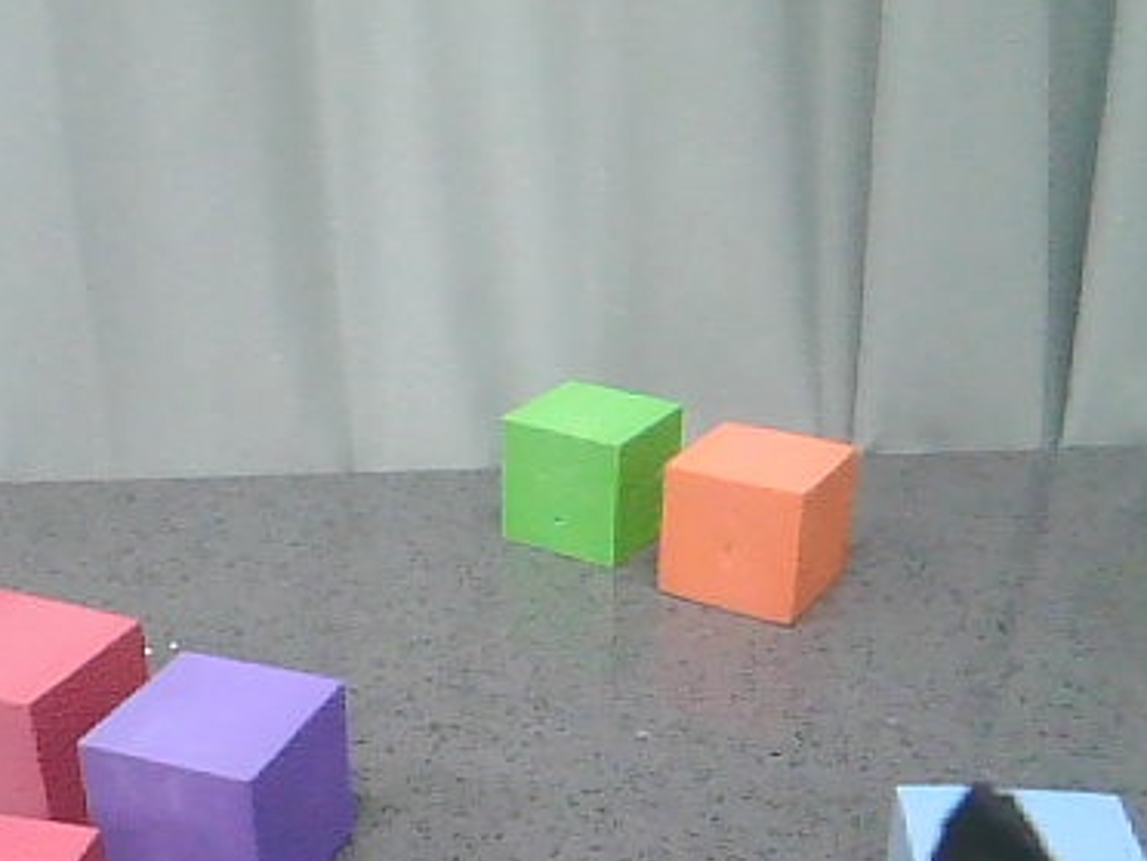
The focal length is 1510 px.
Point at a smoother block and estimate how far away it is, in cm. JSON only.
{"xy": [760, 495], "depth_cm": 61.0}
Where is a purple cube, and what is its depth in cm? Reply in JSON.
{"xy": [217, 773], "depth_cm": 43.7}
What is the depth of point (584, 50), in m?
0.700
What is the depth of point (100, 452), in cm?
77.7
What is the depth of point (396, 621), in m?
0.642
